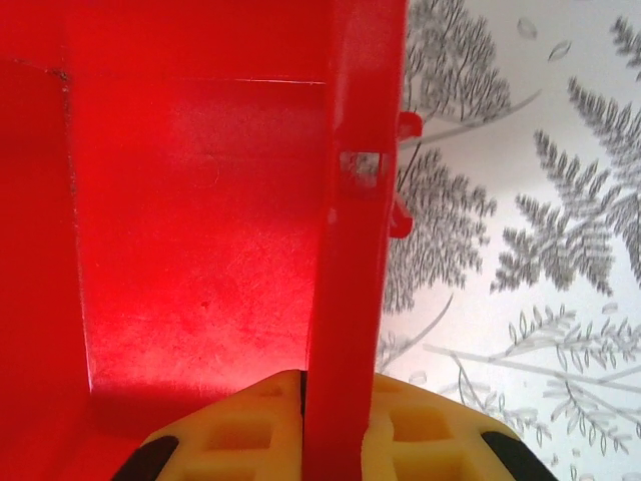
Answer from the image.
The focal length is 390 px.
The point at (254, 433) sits 0.07 meters from the camera.
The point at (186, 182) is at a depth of 0.13 meters.
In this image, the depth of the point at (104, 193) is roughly 0.14 meters.
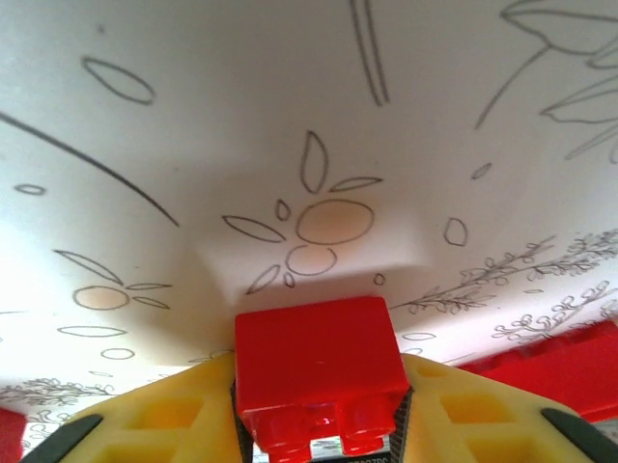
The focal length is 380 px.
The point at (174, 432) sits 0.06 meters from the camera.
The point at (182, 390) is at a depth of 0.07 meters.
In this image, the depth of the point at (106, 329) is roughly 0.07 meters.
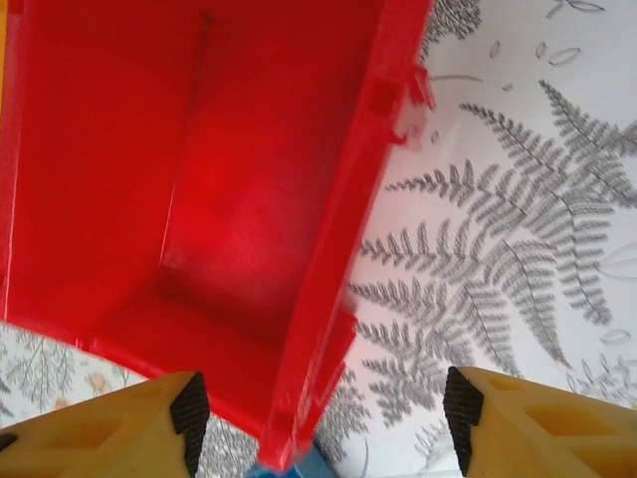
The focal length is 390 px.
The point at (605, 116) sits 0.14 meters from the camera.
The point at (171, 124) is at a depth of 0.18 meters.
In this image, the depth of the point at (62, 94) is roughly 0.13 meters.
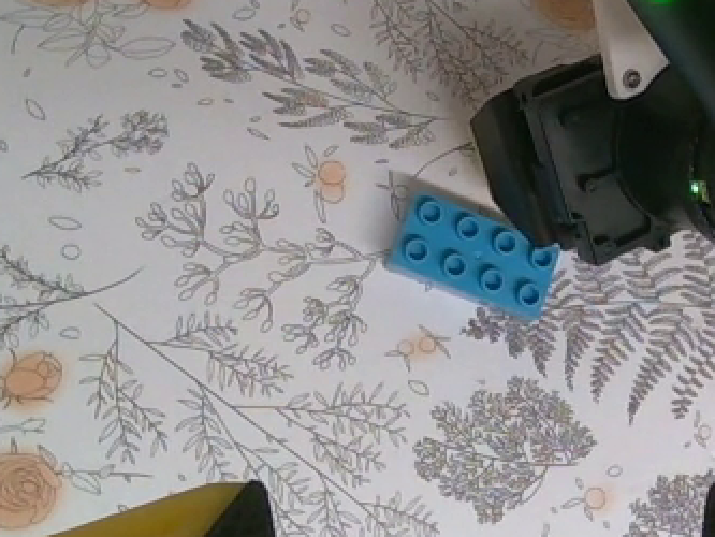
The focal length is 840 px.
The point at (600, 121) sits 0.26 meters from the camera.
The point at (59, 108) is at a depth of 0.34 meters.
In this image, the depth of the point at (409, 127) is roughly 0.35 meters.
